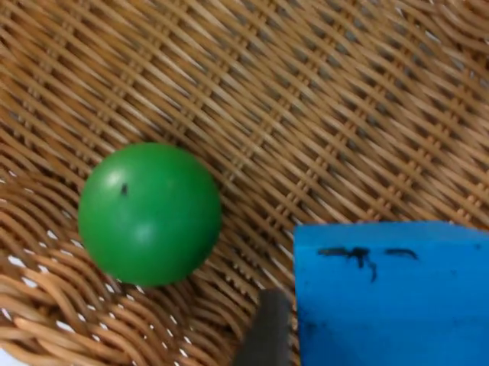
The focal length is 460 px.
the green ball est. width	4 cm
